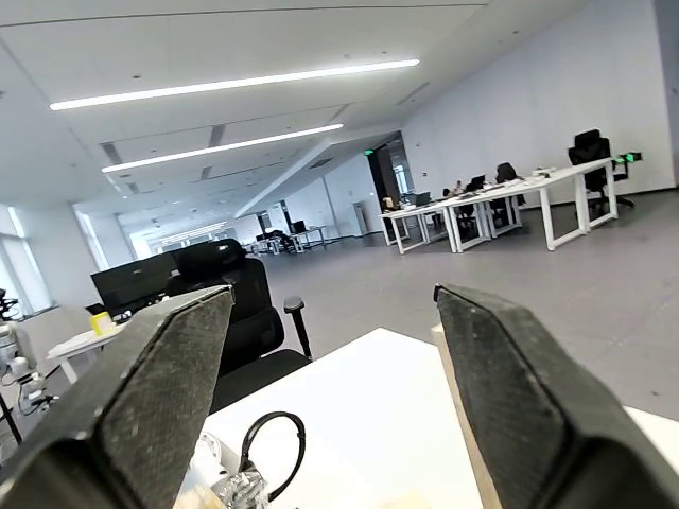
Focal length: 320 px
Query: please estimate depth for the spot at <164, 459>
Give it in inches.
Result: 2.6 inches
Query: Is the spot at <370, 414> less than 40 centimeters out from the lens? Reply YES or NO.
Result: NO
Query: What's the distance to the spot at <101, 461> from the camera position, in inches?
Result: 2.1 inches
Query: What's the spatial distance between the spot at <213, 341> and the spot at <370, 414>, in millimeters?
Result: 530 millimeters
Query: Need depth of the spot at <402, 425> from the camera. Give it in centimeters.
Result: 50.7 centimeters
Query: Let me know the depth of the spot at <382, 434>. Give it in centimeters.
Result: 50.6 centimeters
